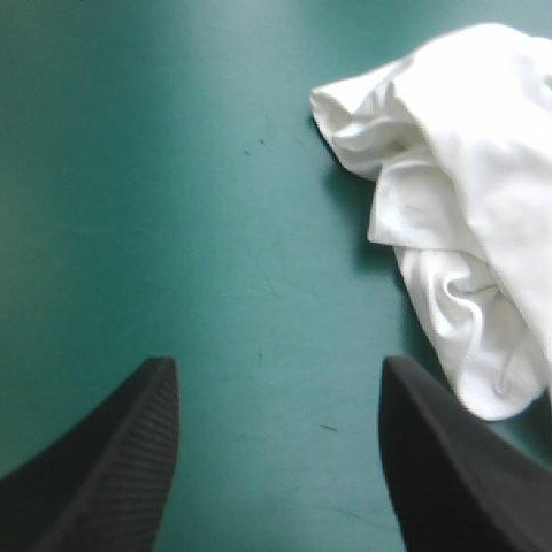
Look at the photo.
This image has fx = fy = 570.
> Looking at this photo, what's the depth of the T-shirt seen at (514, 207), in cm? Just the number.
28.6
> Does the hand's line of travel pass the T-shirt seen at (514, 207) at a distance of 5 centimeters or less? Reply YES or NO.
NO.
